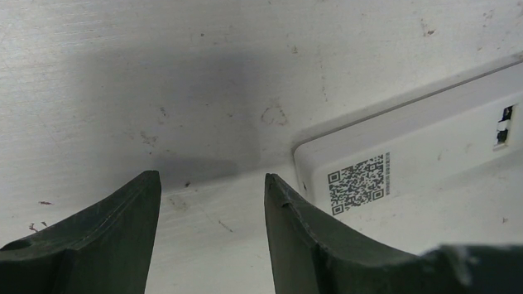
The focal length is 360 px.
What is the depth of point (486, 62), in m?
0.16
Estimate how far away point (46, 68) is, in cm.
12.2
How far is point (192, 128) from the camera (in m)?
0.15
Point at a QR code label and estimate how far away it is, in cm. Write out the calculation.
Location: (358, 183)
Edge pixels: (329, 195), (389, 173)
Span in pixels = √((389 − 329)² + (195 − 173)²) = 64 px
True span ≈ 2.8 cm
Depth = focal length × true span / span in pixels = 360 × 2.8 / 64 = 15.7 cm
